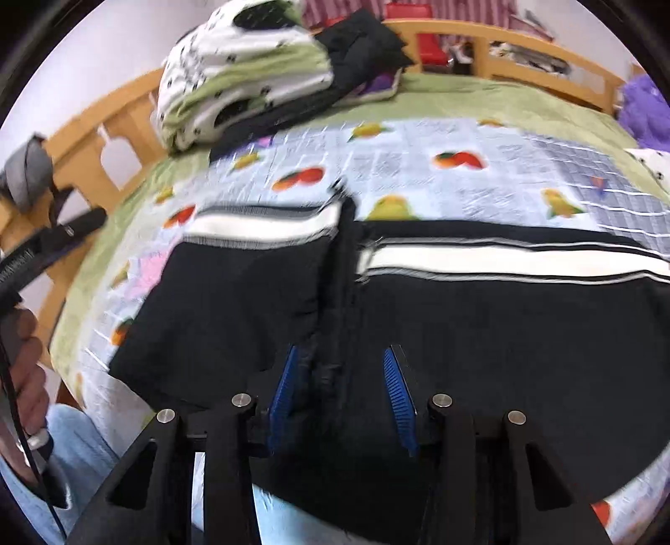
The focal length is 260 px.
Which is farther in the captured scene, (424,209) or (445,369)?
(424,209)

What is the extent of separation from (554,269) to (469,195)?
0.146m

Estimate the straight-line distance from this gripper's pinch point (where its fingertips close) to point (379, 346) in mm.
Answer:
62

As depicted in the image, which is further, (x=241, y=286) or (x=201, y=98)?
(x=201, y=98)

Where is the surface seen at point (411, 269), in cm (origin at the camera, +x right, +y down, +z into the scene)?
(6.1, -1.3, 21.0)

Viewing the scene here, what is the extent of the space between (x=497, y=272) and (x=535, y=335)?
0.207 ft

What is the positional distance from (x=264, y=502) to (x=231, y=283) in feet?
0.617

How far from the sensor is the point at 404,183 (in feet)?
1.020

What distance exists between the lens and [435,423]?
6.9 centimetres

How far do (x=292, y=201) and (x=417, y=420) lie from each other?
32.0 centimetres

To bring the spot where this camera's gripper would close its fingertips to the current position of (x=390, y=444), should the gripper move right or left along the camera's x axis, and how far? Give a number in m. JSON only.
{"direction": "right", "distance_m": 0.032}

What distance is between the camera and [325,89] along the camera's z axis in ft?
1.651

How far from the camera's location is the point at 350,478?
0.445ft

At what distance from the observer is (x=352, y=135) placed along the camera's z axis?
41.2 centimetres

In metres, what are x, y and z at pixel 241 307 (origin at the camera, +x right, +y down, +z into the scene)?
(-0.083, 0.018, 0.207)

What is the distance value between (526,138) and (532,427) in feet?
1.697

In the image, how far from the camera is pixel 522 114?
1.407 ft

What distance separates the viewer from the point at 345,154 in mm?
378

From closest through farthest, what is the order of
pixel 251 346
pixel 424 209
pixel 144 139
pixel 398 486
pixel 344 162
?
pixel 398 486, pixel 251 346, pixel 424 209, pixel 344 162, pixel 144 139

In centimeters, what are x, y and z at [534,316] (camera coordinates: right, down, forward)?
(15.5, 2.5, 16.1)

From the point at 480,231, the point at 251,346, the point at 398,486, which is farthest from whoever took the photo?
the point at 480,231

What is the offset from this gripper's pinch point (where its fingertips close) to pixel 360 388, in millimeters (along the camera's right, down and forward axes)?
(14, 34, 38)

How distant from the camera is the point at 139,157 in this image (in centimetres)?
61.9

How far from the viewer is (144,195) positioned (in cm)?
57.7

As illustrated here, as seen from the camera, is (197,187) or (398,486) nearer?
(398,486)

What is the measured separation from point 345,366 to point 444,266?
0.379 feet

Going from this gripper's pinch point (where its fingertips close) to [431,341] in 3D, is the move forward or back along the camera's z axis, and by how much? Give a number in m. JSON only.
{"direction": "forward", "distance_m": 0.047}
